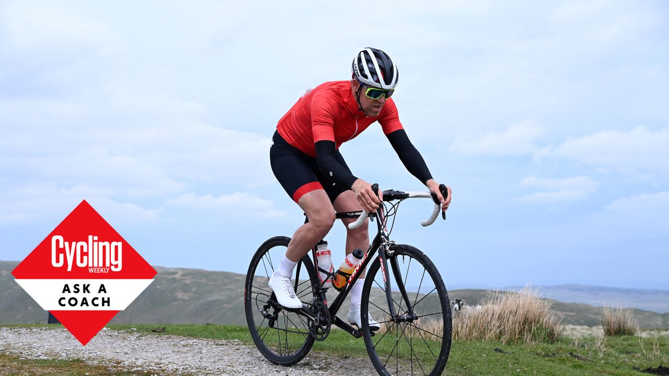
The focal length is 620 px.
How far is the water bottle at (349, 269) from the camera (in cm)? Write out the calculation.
Opposite edges: (359, 248), (335, 289)
Actual size: about 39.2 cm
Size in pixels = sqrt((359 - 335)^2 + (289 - 248)^2) = 48 px
Distance from the camera = focal length * actual size / size in pixels = 620 * 39.2 / 48 = 506.3 cm
